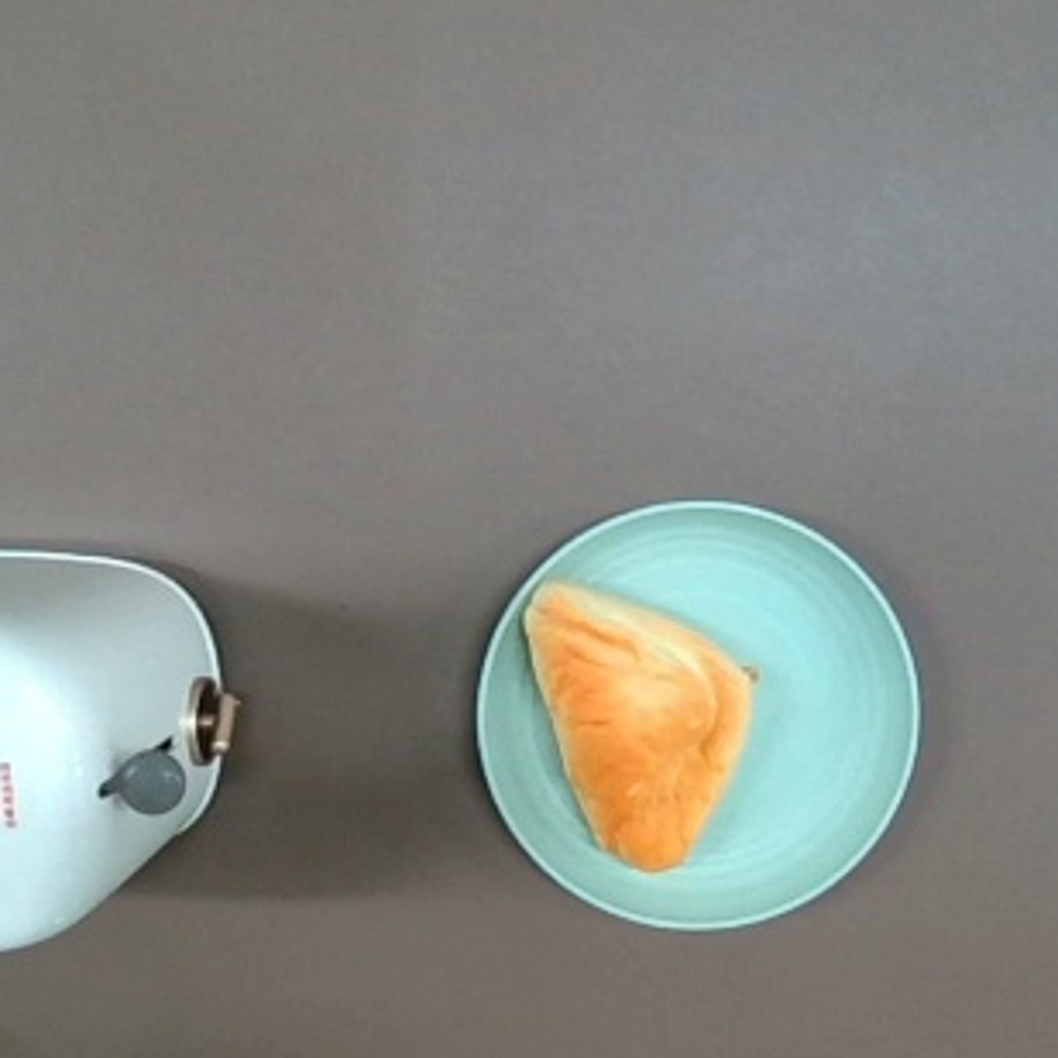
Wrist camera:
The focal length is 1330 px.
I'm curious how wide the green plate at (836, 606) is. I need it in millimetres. About 200 millimetres.
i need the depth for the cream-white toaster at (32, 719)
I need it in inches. About 18.0 inches.
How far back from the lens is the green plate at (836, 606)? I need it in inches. About 23.4 inches.
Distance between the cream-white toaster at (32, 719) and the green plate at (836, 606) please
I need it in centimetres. About 33.3 centimetres.
